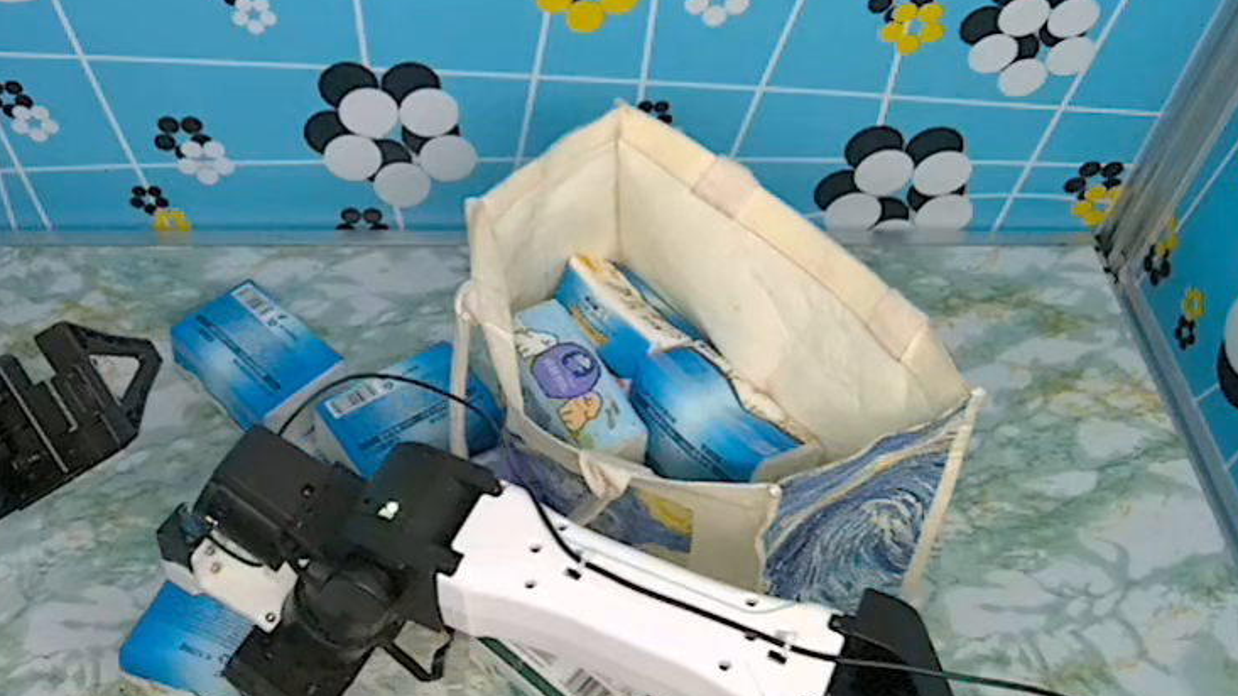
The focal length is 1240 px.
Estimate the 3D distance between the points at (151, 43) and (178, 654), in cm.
56.8
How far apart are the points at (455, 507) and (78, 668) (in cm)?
47.8
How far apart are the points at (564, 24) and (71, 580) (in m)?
0.628
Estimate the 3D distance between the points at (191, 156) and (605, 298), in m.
0.461
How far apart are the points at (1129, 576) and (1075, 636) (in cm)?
7.7
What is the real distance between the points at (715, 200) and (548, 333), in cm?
15.4
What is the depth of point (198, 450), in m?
1.072
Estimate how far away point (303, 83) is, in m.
1.131
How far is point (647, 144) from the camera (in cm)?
92.5
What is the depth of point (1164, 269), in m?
1.210
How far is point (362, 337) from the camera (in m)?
1.157
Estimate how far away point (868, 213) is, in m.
1.258
